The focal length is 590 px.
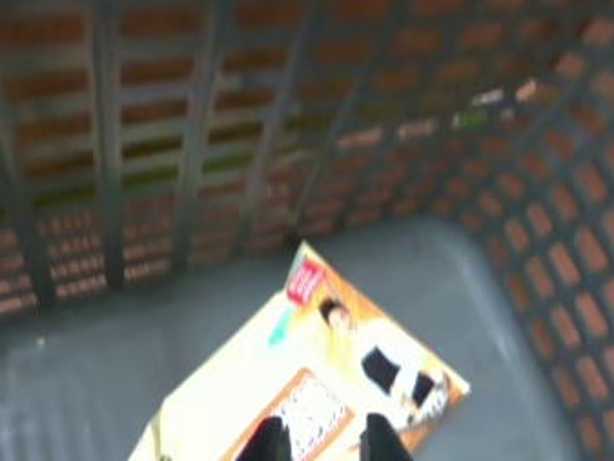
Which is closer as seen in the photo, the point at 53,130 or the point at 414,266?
the point at 53,130

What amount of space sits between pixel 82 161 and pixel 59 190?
20 millimetres

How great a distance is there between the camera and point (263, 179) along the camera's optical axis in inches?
11.71

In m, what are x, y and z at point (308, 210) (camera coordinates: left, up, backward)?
(-0.001, 0.012, -0.352)

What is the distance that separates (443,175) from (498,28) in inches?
5.20

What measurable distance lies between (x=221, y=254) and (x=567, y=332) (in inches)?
8.82

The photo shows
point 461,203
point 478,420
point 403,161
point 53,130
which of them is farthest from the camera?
point 461,203

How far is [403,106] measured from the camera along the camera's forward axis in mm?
286

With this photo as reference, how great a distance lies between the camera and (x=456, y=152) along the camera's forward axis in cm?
35.5

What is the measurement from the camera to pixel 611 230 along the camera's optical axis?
12.93 inches

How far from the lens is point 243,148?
0.878 ft

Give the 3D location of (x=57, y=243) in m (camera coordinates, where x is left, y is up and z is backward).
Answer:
(0.115, -0.006, -0.277)

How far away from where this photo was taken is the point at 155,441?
29.4 cm

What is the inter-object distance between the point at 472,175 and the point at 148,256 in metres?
0.21

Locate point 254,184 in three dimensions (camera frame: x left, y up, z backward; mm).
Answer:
(26, 23, -300)

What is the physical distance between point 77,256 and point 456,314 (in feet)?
0.81

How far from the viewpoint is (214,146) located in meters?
0.26

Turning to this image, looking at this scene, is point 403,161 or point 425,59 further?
point 403,161

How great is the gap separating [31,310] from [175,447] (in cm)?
11.0

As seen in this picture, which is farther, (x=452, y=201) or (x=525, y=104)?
(x=452, y=201)

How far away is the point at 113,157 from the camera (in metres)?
0.24

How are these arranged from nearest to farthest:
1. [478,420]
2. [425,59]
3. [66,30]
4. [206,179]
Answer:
[66,30] < [425,59] < [206,179] < [478,420]

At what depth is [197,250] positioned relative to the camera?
341mm
